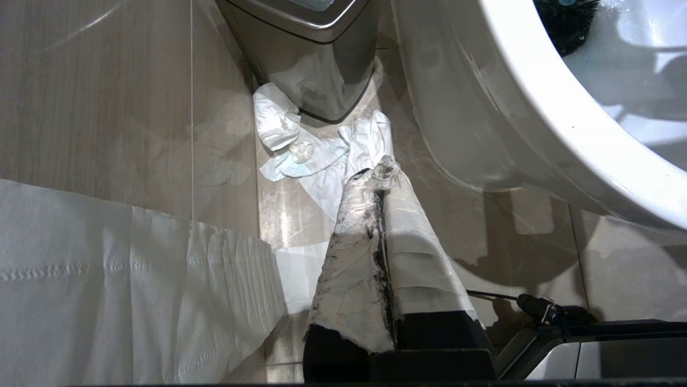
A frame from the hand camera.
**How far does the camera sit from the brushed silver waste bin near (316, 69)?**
Around 0.501 m.

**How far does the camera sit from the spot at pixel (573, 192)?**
Around 0.236 m.

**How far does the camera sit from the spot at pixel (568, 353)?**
Around 0.409 m.

